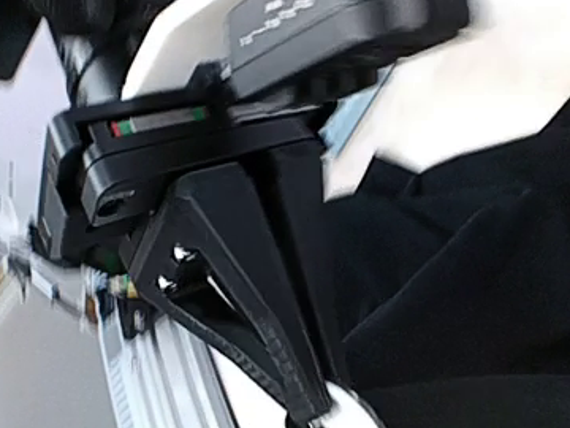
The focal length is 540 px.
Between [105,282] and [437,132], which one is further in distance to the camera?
[105,282]

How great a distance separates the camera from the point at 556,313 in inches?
10.63

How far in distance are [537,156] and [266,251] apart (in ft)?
0.806

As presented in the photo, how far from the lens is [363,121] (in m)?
0.460

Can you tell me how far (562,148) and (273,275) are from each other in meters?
0.251

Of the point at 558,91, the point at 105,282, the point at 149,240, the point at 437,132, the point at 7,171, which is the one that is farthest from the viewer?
the point at 105,282

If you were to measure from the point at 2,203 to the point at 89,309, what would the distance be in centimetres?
19.2

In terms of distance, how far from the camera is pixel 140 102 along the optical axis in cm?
14.1

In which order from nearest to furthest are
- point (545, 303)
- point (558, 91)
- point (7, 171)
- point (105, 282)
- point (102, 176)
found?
point (102, 176) < point (545, 303) < point (558, 91) < point (7, 171) < point (105, 282)

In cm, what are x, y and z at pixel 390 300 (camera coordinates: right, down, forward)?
(6.4, 5.3, 32.2)

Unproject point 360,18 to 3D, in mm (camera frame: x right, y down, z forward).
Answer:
(12, -33, 86)

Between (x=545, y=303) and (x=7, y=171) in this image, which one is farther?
(x=7, y=171)

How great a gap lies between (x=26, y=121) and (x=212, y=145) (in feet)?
1.979

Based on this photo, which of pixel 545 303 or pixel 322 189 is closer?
pixel 322 189

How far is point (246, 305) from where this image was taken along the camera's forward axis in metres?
0.146

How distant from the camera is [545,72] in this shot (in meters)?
0.364

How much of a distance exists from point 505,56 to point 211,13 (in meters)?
0.345

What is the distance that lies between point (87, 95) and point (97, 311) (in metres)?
0.481

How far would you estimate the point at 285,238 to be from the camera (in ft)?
0.512

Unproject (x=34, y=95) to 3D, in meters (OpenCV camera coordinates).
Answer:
(-0.323, -0.150, 0.632)

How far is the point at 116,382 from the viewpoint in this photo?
0.535 m

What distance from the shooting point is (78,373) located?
58.7cm

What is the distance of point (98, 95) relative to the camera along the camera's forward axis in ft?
0.559
